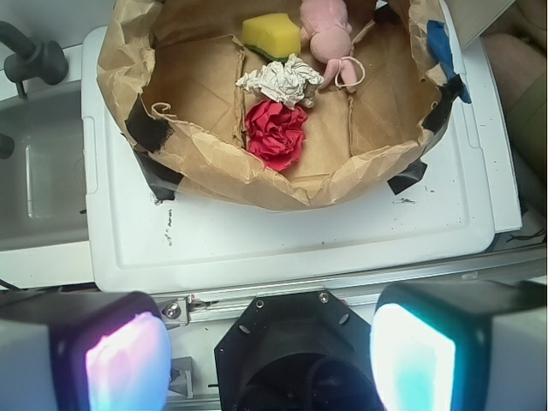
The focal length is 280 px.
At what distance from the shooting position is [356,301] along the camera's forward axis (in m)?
0.274

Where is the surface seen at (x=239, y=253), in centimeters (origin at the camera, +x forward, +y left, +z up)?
(28.2, 2.1, -4.4)

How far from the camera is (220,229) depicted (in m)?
0.284

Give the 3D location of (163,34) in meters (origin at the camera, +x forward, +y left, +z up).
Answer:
(0.275, 0.097, 0.177)

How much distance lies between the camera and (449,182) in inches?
10.94

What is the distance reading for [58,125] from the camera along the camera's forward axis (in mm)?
342

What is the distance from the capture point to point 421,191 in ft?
0.914

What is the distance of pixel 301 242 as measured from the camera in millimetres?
280

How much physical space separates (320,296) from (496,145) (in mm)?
241

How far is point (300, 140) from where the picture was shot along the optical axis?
10.17 inches

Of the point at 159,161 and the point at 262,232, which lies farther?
the point at 262,232

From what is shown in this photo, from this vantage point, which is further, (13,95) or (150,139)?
(13,95)

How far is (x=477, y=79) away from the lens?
278 mm

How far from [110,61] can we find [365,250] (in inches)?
10.53

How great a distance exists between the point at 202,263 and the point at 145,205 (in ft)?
0.274

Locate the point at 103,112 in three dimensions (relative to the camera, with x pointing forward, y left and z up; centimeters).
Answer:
(29.8, 17.1, 10.6)

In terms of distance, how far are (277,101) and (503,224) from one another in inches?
10.22

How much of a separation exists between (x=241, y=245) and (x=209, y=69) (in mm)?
183

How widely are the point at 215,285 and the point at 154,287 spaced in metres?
0.063

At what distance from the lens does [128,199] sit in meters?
0.292

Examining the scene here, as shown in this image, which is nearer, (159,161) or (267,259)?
(159,161)
